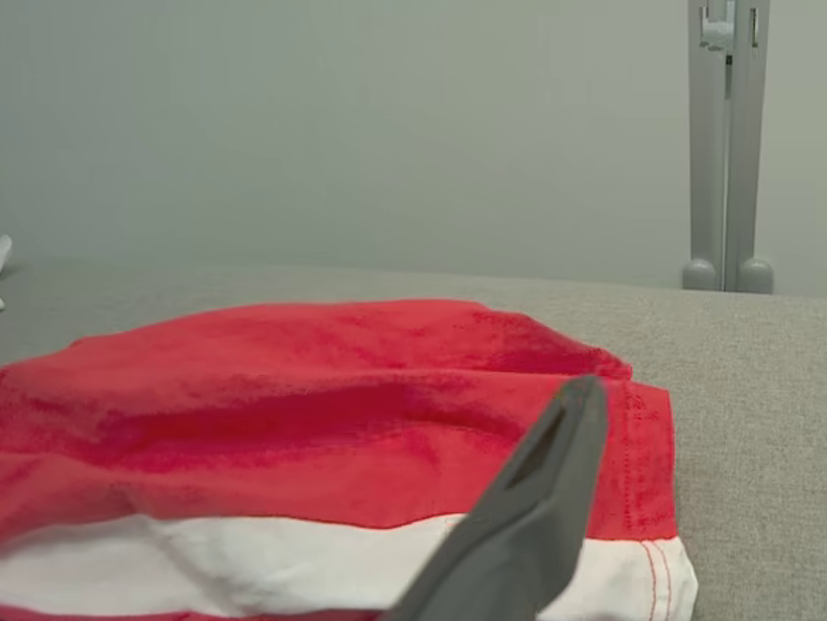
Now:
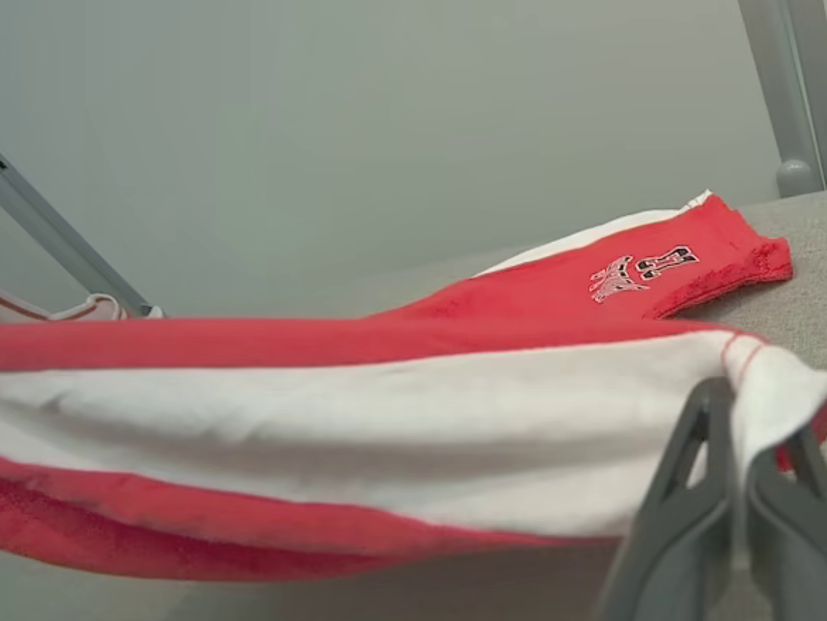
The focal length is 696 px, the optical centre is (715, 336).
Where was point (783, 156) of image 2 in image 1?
[693, 253]
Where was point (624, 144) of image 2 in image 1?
[546, 203]
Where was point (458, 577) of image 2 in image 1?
hidden
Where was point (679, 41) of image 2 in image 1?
[625, 128]
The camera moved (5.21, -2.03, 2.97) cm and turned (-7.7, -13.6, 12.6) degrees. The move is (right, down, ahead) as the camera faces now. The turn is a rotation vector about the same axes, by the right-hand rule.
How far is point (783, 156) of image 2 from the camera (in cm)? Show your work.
Match in image 1: (693, 253)
Lens distortion: small
With the camera's turn undone = (693, 253) rotated by (7.7, 13.6, -12.6) degrees = (831, 142)
Parallax in x = 831 - 783 = 48 px
Pixels from centre = 831 - 715 = 116 px
Depth = (focal length * move right - pixels from centre * move ahead) / parallax = (696 * 5.21 - 116 * 2.97) / 48 = (3626.16 - 344.52) / 48 = 3281.64 / 48 = 68.4 cm
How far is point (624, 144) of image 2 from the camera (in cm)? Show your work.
Match in image 1: (546, 203)
Lens distortion: small
With the camera's turn undone = (546, 203) rotated by (7.7, 13.6, -12.6) degrees = (676, 132)
Parallax in x = 676 - 624 = 52 px
Pixels from centre = 676 - 715 = -39 px
Depth = (focal length * move right - pixels from centre * move ahead) / parallax = (696 * 5.21 - (-39) * 2.97) / 52 = (3626.16 - (-115.83)) / 52 = 3741.99 / 52 = 72.0 cm
